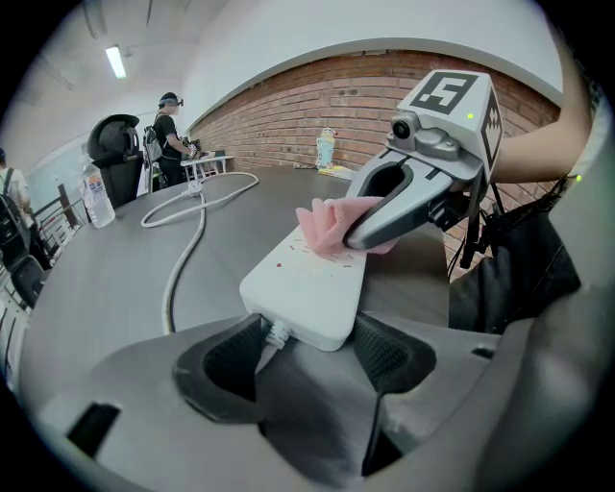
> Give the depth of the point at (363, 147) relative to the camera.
65.9 cm
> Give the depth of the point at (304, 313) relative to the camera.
8.5 cm
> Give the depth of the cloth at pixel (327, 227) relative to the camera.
11.7 cm
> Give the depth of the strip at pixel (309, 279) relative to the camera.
10.8 cm
